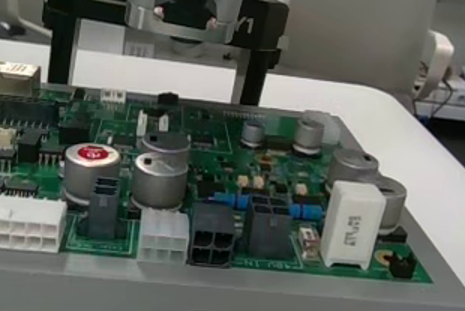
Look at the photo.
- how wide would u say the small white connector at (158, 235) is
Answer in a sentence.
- Width-wise, the small white connector at (158, 235) comes in at 1.4 cm.
